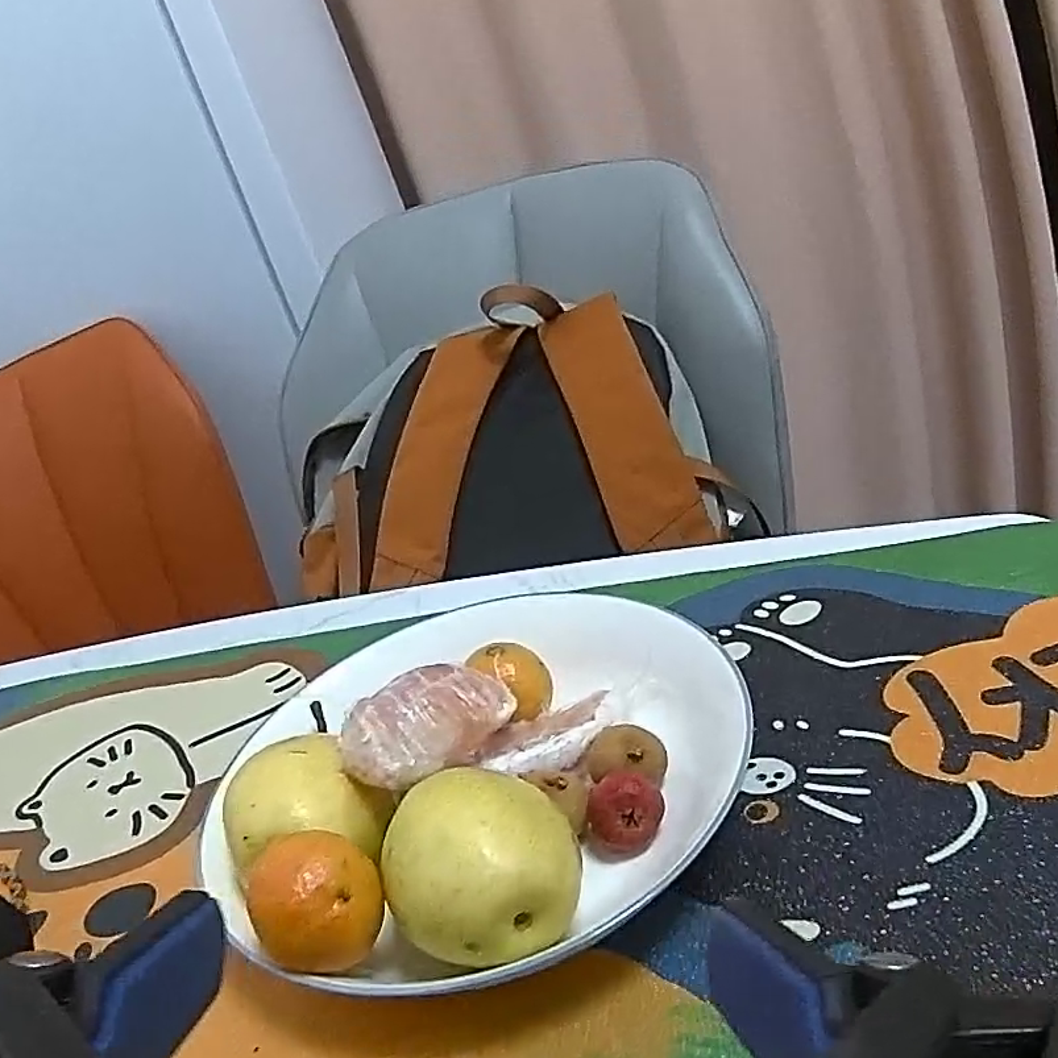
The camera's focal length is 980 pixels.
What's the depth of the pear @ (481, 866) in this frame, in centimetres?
~26.8 centimetres
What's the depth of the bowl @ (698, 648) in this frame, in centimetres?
~35.4 centimetres
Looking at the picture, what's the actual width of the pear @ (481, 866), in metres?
~0.059 metres
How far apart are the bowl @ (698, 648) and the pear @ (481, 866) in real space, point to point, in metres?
~0.134 metres
